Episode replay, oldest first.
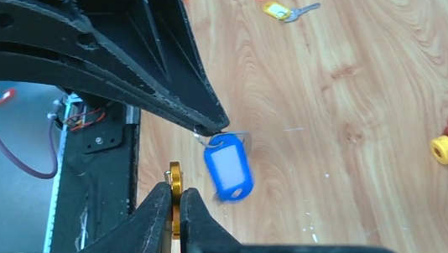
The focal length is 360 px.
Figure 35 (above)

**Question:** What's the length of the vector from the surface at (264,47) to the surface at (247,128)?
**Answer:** Straight line: 13.1 cm.

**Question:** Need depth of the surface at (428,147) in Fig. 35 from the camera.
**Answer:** 38.9 cm or so.

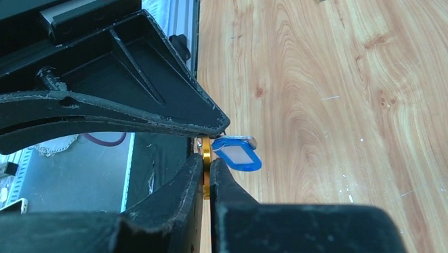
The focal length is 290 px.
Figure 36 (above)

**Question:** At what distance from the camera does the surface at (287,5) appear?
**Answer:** About 48.9 cm from the camera.

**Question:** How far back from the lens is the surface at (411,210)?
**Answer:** Maybe 28.9 cm.

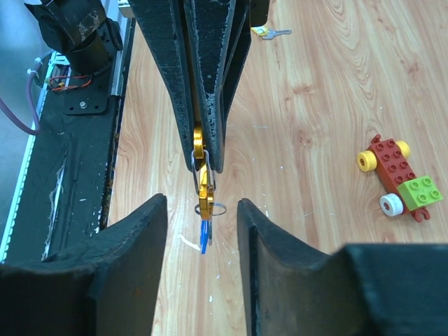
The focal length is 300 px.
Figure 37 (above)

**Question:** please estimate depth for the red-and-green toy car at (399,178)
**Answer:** 38.0 cm, roughly.

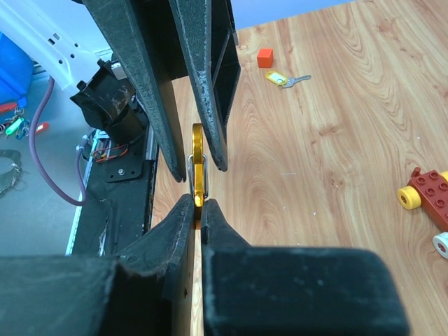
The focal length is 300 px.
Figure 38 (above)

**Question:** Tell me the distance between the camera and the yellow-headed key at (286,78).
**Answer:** It's about 54.6 cm away.

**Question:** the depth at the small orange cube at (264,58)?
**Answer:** 56.2 cm, roughly.

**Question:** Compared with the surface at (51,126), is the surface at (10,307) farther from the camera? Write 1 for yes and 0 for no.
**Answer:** 0

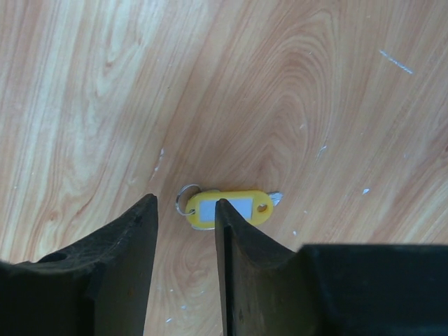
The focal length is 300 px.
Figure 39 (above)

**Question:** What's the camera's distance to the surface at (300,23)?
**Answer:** Estimated at 14.3 cm.

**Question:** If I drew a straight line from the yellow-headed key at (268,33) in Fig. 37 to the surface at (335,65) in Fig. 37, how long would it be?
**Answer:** Just about 12.8 cm.

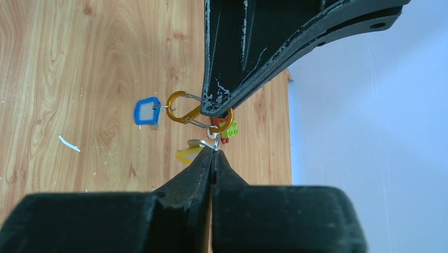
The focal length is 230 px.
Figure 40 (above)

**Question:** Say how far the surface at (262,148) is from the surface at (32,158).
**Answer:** That's roughly 48.3 cm.

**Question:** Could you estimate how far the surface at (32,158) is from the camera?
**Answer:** Estimated at 28.5 cm.

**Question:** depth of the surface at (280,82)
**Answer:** The surface at (280,82) sits about 72.4 cm away.

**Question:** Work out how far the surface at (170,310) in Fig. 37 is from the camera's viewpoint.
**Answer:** About 35.0 cm.

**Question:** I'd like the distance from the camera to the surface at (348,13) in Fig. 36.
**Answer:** Estimated at 42.3 cm.

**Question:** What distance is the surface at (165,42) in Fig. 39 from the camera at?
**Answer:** Somewhere near 13.6 cm.

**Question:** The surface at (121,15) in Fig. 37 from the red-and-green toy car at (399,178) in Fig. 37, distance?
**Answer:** The distance is about 54.2 cm.

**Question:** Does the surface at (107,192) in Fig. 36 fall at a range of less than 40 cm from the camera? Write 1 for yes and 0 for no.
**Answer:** 0

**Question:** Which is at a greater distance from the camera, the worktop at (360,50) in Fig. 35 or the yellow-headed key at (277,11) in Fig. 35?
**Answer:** The yellow-headed key is further.

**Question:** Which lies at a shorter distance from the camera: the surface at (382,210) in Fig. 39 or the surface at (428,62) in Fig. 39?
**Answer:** Looks like the surface at (428,62) in Fig. 39.

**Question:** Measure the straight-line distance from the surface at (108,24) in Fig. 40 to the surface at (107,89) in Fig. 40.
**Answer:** Close to 10.9 cm.

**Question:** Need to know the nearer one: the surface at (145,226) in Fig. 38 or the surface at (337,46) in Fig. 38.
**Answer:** I'd say the surface at (145,226) in Fig. 38.

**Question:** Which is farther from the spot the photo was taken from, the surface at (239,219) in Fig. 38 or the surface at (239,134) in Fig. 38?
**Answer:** The more distant is the surface at (239,134) in Fig. 38.

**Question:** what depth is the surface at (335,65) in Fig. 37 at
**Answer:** About 49.3 cm from the camera.

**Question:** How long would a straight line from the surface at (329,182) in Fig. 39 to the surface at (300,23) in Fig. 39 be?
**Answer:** Straight line: 8.6 cm.

